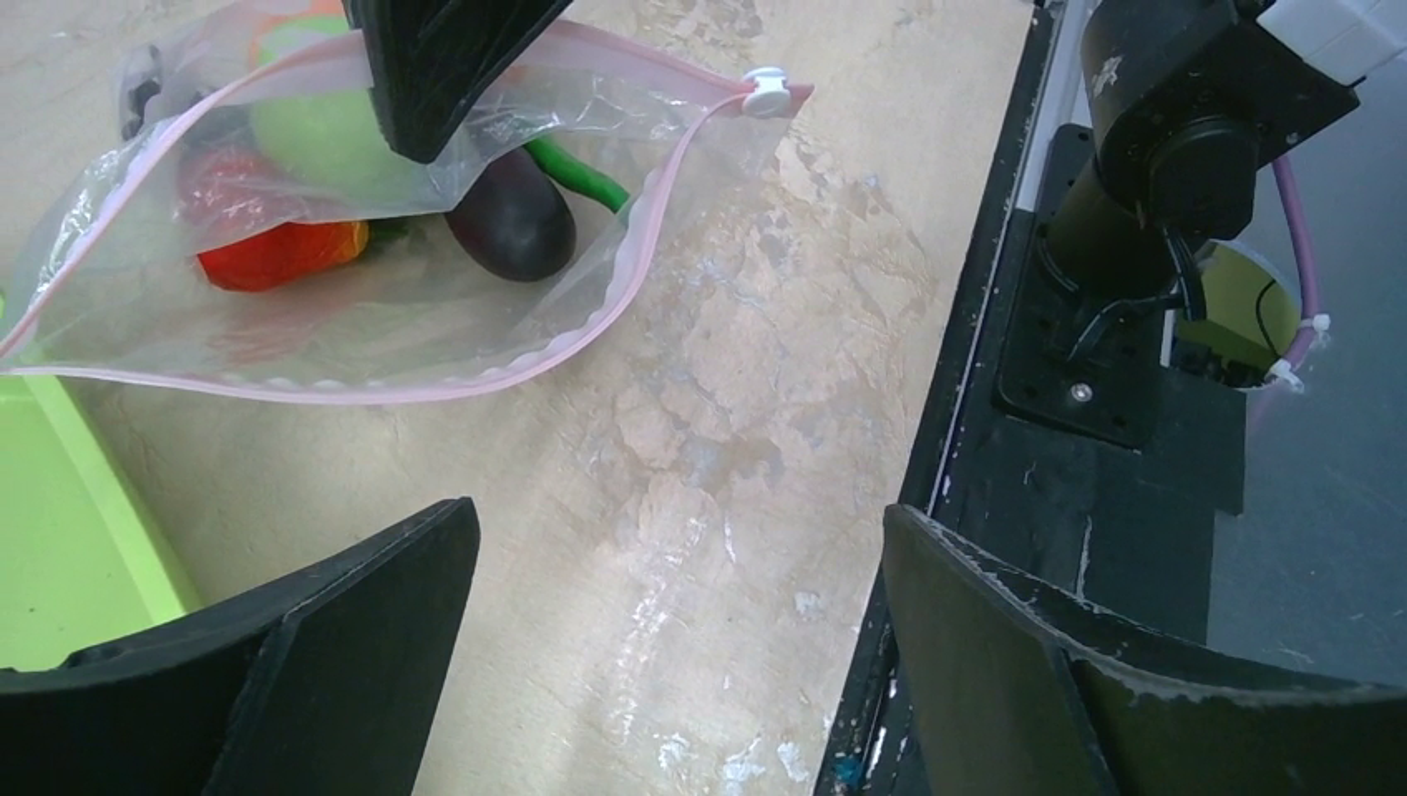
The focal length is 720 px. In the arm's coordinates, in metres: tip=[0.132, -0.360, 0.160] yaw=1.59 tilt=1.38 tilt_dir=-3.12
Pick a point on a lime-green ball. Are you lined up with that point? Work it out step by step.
Lime-green ball: at (314, 131)
Going straight down, the gripper lands at: (691, 662)
Gap right in the picture ~ -0.102 m
Gap up in the picture ~ 0.106 m
Picture right, in the arm's axes = (cos(yaw), sin(yaw)) = (cos(1.59), sin(1.59)) = (-0.019, 1.000)
Picture up, in the arm's axes = (-sin(yaw), cos(yaw)) = (-1.000, -0.019)
Move = gap right * picture right + gap up * picture up = -0.102 * (-0.019, 1.000) + 0.106 * (-1.000, -0.019) = (-0.104, -0.104) m
New position = tip + move = (0.132, -0.360) + (-0.104, -0.104) = (0.028, -0.464) m
Length of the move = sqrt((-0.104)**2 + (-0.104)**2) = 0.147 m
Lined up (within 0.02 m)? 0.147 >= 0.02, so no
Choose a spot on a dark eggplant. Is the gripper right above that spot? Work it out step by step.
Dark eggplant: at (510, 219)
Going straight down, the gripper lands at: (691, 662)
Gap right in the picture ~ -0.081 m
Gap up in the picture ~ 0.168 m
Picture right, in the arm's axes = (cos(yaw), sin(yaw)) = (cos(1.59), sin(1.59)) = (-0.019, 1.000)
Picture up, in the arm's axes = (-sin(yaw), cos(yaw)) = (-1.000, -0.019)
Move = gap right * picture right + gap up * picture up = -0.081 * (-0.019, 1.000) + 0.168 * (-1.000, -0.019) = (-0.166, -0.084) m
New position = tip + move = (0.132, -0.360) + (-0.166, -0.084) = (-0.034, -0.444) m
Length of the move = sqrt((-0.166)**2 + (-0.084)**2) = 0.186 m
Lined up (within 0.02 m)? 0.186 >= 0.02, so no
